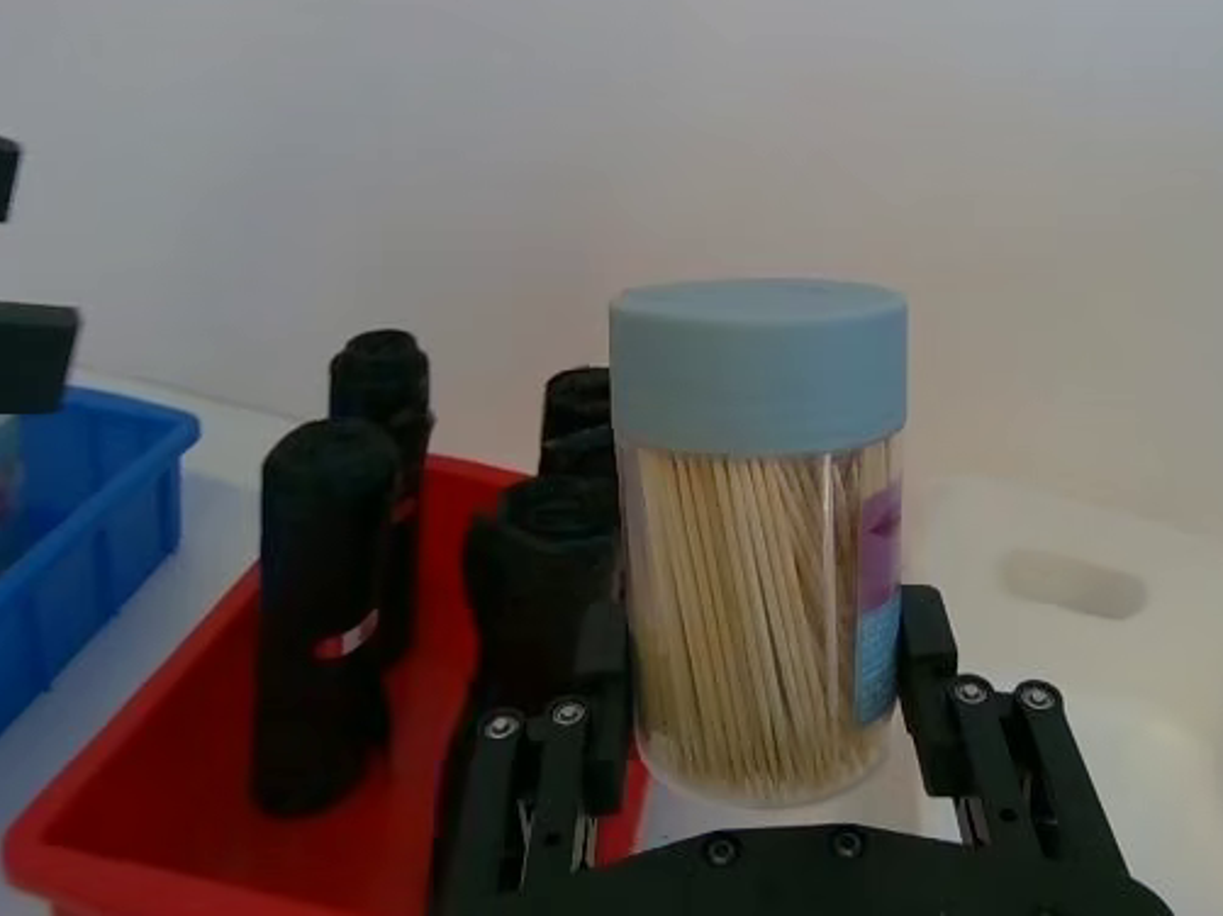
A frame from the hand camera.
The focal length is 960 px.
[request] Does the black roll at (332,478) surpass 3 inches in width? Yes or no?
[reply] No.
